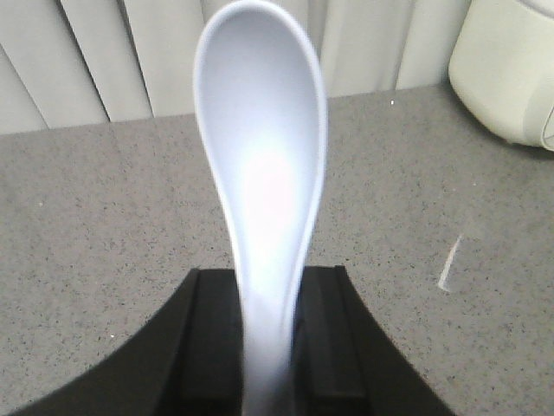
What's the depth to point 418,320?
About 15.6 inches
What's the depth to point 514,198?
About 19.5 inches
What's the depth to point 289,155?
About 4.2 inches
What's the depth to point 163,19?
About 20.2 inches
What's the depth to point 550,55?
About 17.3 inches
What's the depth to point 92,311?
About 16.3 inches
